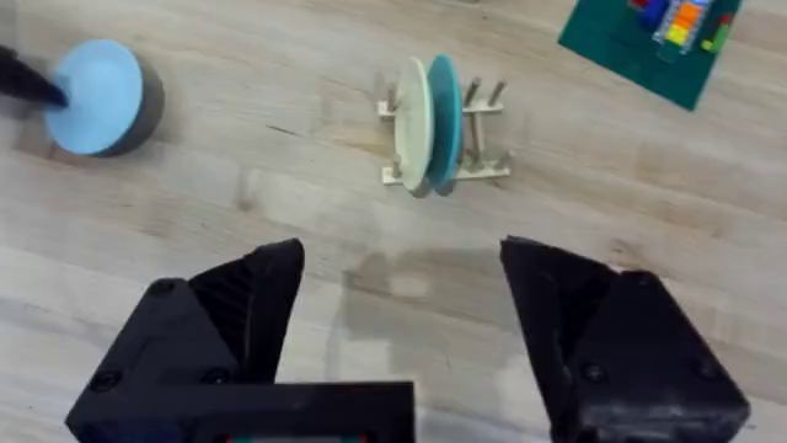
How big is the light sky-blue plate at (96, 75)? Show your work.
Actual size ≈ 11.7 cm
Edge pixels: (82, 153), (108, 41)
Size in the image = √((108 − 82)² + (153 − 41)²) = 115 px
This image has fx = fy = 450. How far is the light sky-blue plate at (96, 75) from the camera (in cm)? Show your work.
Depth = focal length × actual size / size in the image = 450 × 11.7 / 115 = 45.8 cm
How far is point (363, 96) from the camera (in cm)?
46.5
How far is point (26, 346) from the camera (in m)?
0.420
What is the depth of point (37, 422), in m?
0.412
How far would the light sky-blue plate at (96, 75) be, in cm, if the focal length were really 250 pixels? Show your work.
Depth = focal length × actual size / size in the image = 250 × 11.7 / 115 = 25.4 cm
